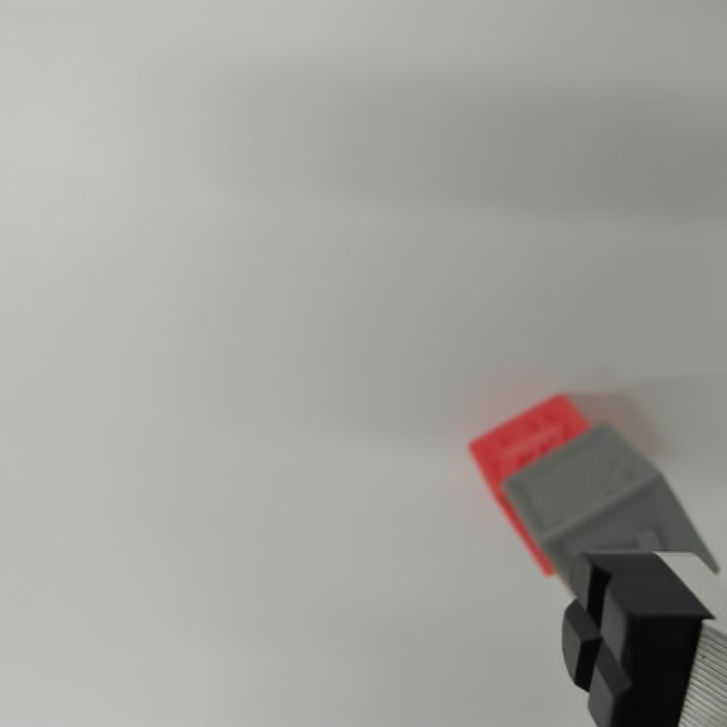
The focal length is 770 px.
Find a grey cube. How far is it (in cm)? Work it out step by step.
Position in the image: (591, 496)
Opposite edges: (551, 560), (670, 489)
Apparent span = √((670 − 551)² + (560 − 489)²) = 139 px
Physical span ≈ 5.3 cm
Depth = focal length × physical span ÷ apparent span = 770 × 5.3 ÷ 139 = 29.4 cm
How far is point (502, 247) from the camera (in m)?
0.371
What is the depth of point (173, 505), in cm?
42.3
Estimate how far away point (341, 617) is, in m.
0.445
